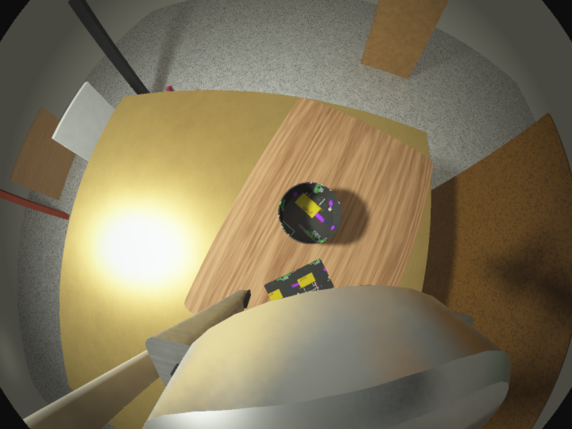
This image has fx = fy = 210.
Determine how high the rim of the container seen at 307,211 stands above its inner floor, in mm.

40

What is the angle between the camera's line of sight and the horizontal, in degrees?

77

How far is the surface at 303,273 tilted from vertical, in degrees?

76

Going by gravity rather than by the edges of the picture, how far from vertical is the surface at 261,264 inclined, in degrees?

90

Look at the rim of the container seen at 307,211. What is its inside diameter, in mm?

102

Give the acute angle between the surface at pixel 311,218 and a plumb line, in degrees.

90

